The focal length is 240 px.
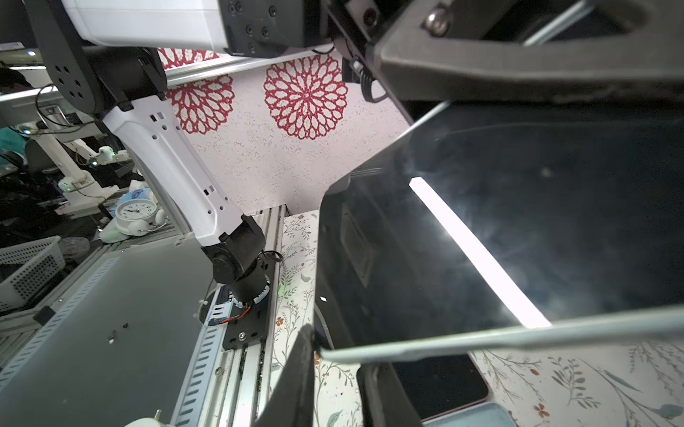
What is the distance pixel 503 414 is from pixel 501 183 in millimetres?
321

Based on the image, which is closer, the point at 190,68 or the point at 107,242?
the point at 190,68

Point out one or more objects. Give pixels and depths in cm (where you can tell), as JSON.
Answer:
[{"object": "alarm clock", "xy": [136, 212], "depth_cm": 72.9}, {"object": "plastic basket", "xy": [29, 266]}]

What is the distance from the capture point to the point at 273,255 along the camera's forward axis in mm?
533

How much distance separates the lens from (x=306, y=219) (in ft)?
2.126

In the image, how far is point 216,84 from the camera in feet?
1.841

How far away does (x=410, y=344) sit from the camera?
62 millimetres

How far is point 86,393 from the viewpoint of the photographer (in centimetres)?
36.3

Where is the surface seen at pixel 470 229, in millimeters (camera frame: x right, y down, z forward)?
(36, 6, 65)

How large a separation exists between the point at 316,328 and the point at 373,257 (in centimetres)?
3.3

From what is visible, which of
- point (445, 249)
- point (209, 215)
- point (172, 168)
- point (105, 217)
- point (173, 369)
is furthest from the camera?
point (105, 217)

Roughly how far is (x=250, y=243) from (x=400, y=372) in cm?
27.8

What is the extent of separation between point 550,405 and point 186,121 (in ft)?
2.626

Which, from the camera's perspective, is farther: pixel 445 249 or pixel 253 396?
pixel 253 396

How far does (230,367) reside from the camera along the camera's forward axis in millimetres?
358

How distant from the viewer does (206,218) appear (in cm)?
34.6

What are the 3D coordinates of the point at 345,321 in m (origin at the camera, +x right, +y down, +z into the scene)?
(0.002, 0.035, 0.079)

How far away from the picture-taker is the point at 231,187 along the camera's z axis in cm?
68.6
